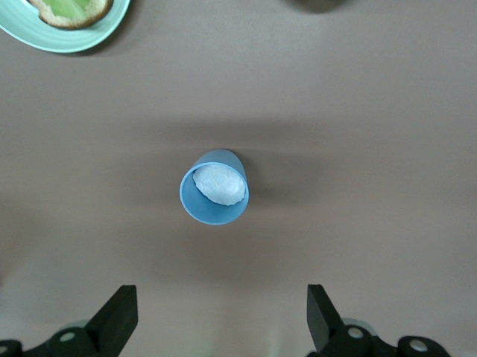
Hit the plate at [20, 21] sideways toward the farthest side edge of the frame. Which way is that, left or right?
right

If a printed copy of the photo were rotated by 180 degrees twice, where would the plate at [20, 21] be, right or left?
left

